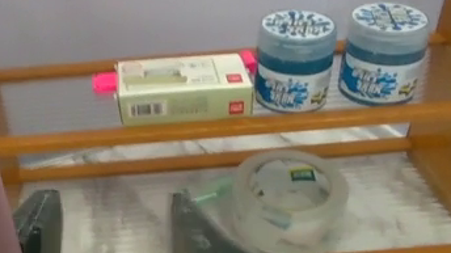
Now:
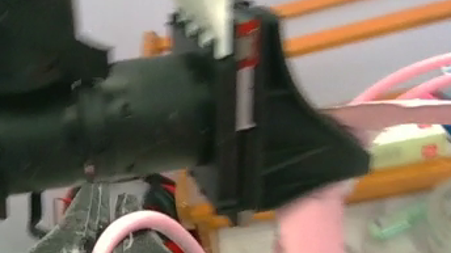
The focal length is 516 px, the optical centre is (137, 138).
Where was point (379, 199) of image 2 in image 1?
[195, 170]
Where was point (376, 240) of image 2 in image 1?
hidden
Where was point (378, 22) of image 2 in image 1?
out of view
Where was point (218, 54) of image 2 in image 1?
out of view
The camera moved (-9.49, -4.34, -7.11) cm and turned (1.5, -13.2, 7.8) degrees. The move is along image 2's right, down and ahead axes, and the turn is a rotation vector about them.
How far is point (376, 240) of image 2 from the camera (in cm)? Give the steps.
Same point in image 1: hidden, so can't triangulate
Estimated depth ≈ 61.2 cm
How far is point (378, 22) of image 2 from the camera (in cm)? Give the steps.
Same point in image 1: out of view, so can't triangulate
Estimated depth ≈ 44.3 cm
